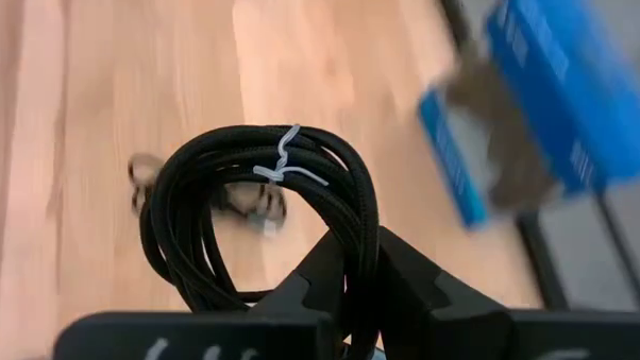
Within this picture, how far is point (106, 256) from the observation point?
12.78 inches

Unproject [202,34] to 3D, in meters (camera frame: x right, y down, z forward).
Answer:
(-0.145, -0.179, 0.421)

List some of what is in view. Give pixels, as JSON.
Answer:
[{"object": "black bundled USB-C cable", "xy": [364, 215]}, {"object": "white twist tie", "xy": [280, 170]}]

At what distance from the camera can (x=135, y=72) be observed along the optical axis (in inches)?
15.39

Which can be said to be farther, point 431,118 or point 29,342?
point 431,118

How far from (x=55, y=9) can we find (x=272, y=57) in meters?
0.258

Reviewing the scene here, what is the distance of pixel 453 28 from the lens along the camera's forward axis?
488 millimetres

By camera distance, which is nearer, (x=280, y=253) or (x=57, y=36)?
(x=280, y=253)

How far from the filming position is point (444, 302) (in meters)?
0.061

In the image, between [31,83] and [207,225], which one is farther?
[31,83]

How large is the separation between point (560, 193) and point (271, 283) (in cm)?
26.5

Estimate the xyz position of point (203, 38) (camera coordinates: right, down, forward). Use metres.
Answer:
(-0.143, -0.174, 0.420)

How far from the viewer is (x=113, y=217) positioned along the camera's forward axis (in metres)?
0.337

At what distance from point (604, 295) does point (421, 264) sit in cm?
46.3

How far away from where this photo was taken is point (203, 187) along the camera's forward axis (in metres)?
0.101

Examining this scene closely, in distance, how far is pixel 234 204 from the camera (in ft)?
1.161

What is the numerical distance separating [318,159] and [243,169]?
22 millimetres

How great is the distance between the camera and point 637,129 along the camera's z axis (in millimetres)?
236
